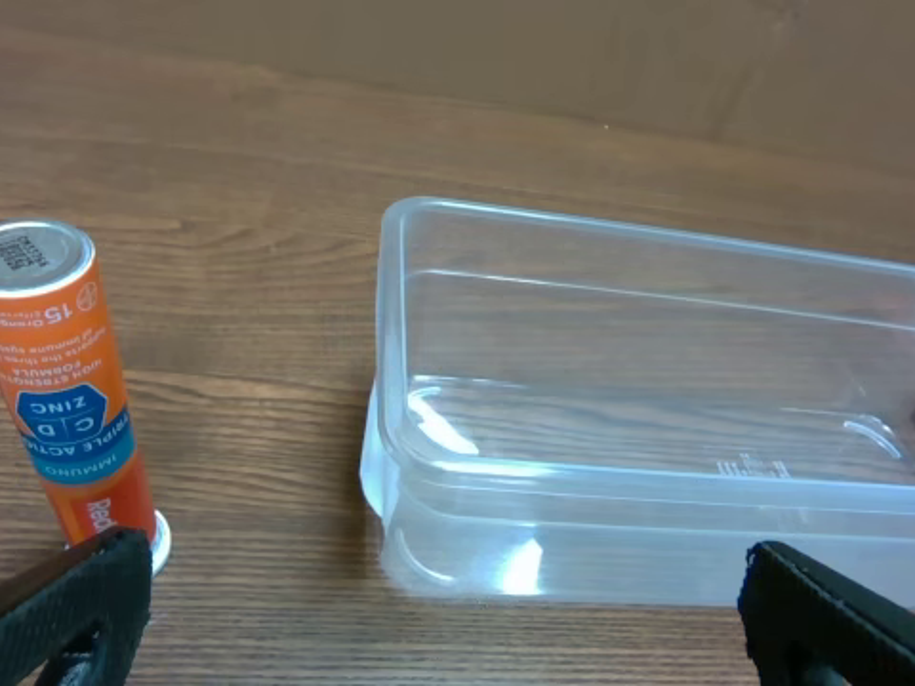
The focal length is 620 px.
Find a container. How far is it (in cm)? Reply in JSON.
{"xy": [652, 383], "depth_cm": 32.4}
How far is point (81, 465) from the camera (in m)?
0.162
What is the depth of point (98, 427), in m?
0.157
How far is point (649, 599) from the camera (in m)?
0.248
